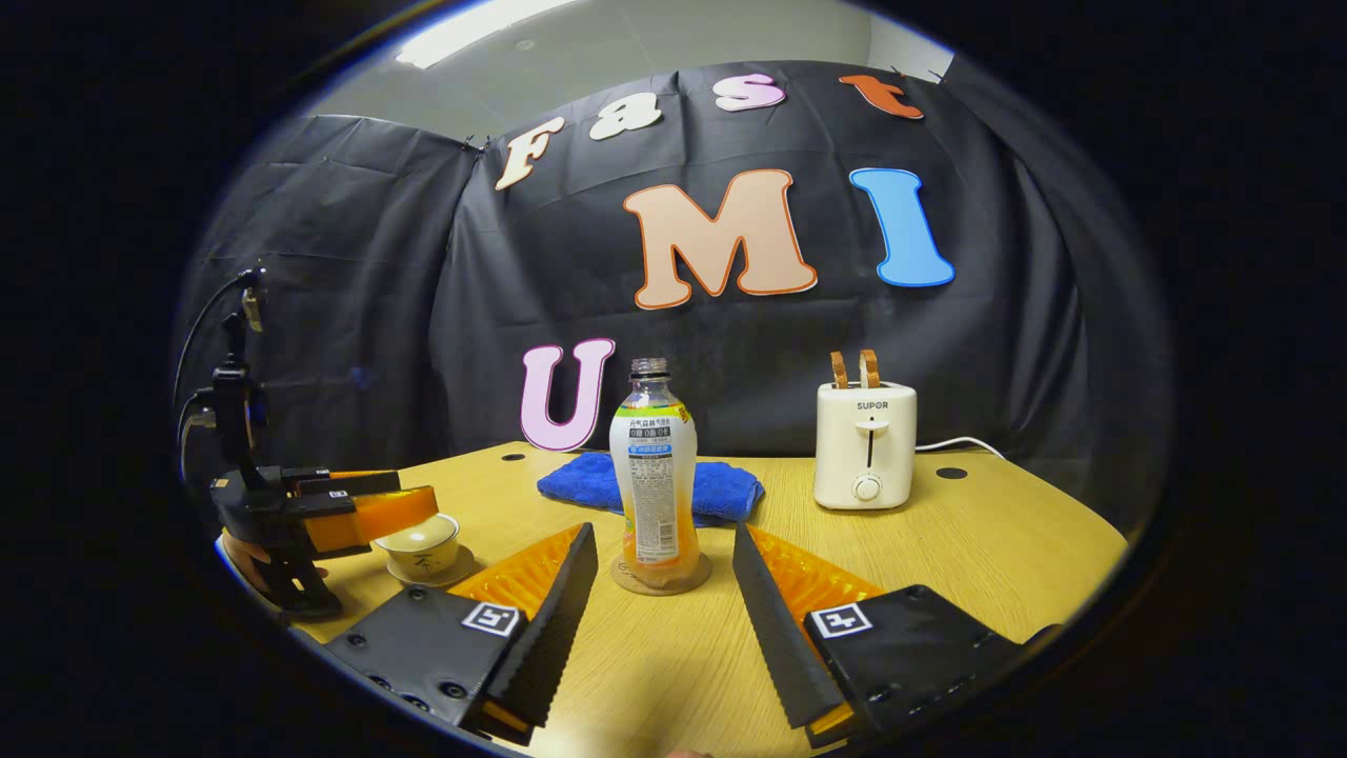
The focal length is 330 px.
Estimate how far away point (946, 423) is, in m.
0.51
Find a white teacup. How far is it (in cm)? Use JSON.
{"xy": [423, 545], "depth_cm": 19.1}
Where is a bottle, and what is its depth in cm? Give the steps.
Location: (652, 433)
Edges: (616, 474), (694, 471)
Span in the image = √((694 − 616)² + (474 − 471)²) = 78 px
True span ≈ 5.7 cm
Depth = focal length × true span ÷ span in the image = 330 × 5.7 ÷ 78 = 24.1 cm
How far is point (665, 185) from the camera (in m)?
0.64
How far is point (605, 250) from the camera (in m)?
0.74
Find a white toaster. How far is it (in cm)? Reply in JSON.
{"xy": [867, 414], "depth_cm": 34.1}
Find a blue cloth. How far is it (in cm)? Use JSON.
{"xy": [582, 482], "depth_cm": 48.1}
